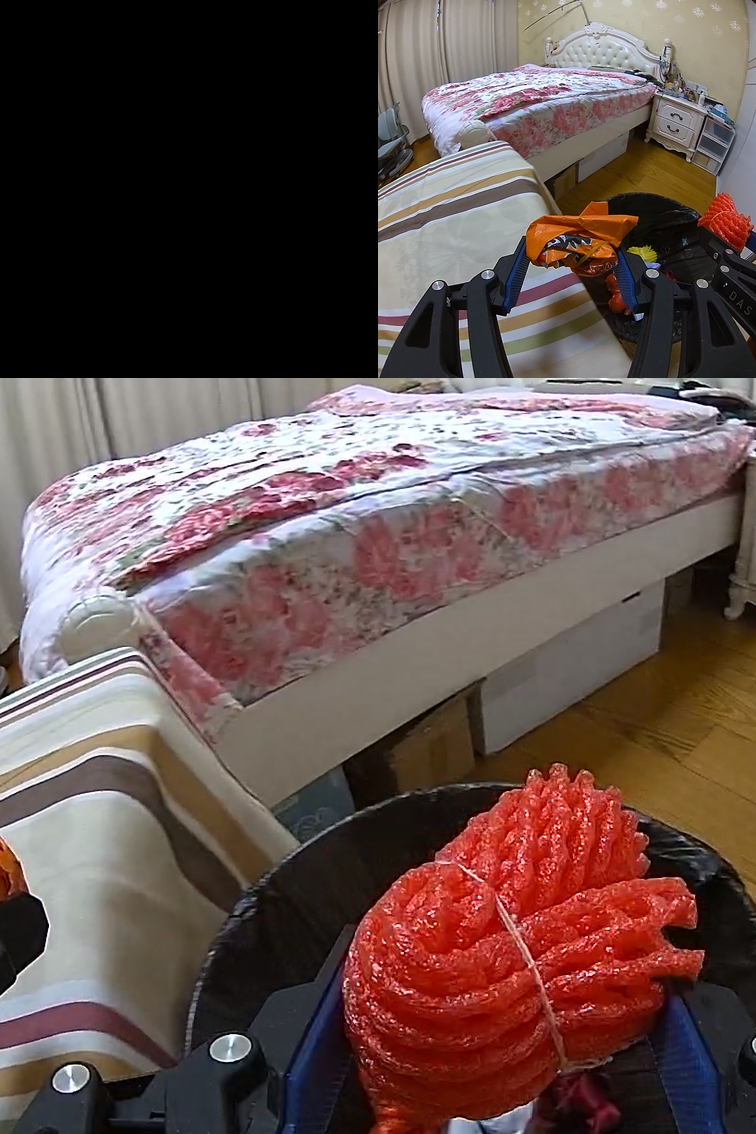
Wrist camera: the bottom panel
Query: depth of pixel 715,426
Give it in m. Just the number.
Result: 1.143
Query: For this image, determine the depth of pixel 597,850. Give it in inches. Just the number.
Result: 4.0
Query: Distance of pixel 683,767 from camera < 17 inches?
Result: no
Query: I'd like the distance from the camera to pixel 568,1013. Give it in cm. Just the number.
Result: 8.0
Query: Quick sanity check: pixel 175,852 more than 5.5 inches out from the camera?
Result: yes
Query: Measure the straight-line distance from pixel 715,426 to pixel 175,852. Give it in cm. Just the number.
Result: 159.8
